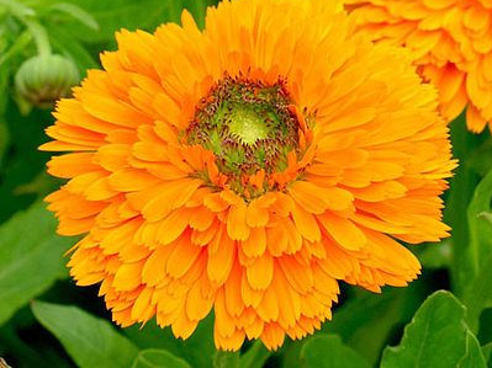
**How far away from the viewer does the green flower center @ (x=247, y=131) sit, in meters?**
Its depth is about 0.327 m.

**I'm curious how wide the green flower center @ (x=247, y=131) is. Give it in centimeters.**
Probably around 2.0 cm.

